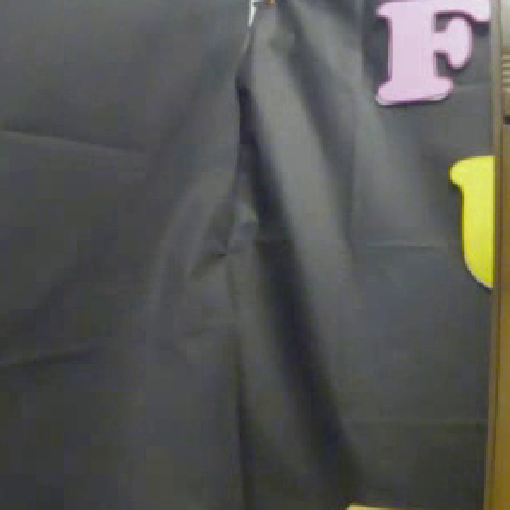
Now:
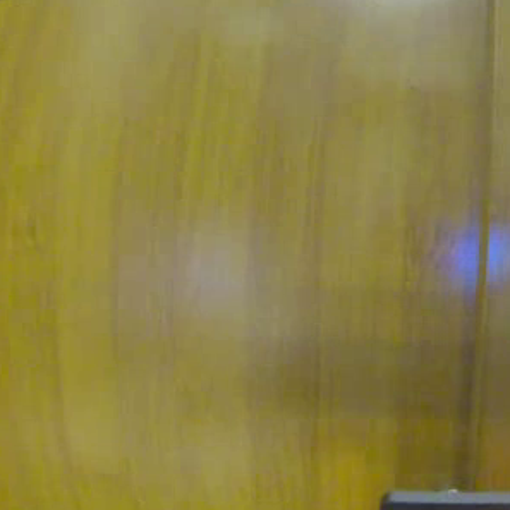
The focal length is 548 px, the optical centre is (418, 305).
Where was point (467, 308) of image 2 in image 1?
out of view
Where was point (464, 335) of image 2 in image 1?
out of view
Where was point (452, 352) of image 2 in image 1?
out of view
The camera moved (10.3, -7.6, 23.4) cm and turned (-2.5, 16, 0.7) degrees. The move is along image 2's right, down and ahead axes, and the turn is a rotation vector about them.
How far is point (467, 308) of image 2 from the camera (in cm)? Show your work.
Match in image 1: out of view, so can't triangulate
Depth by eye ≈ 12.0 cm
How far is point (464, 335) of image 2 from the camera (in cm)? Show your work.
Match in image 1: out of view, so can't triangulate
Depth by eye ≈ 12.1 cm
